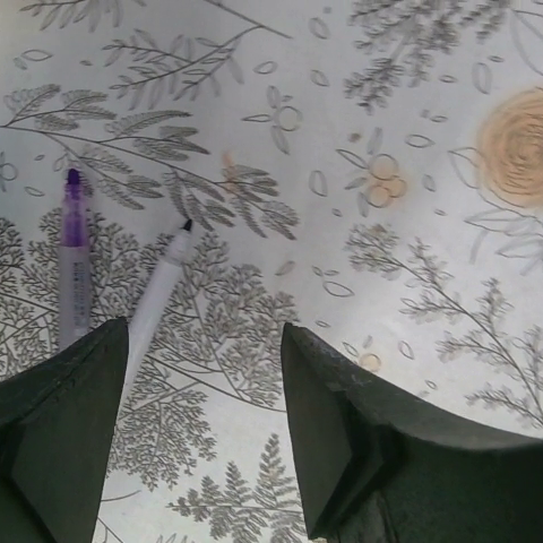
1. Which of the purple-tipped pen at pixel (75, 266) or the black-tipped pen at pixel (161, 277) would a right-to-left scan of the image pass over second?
the purple-tipped pen
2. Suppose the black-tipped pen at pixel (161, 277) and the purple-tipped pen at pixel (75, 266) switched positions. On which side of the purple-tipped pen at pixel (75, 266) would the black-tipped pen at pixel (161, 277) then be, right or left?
left
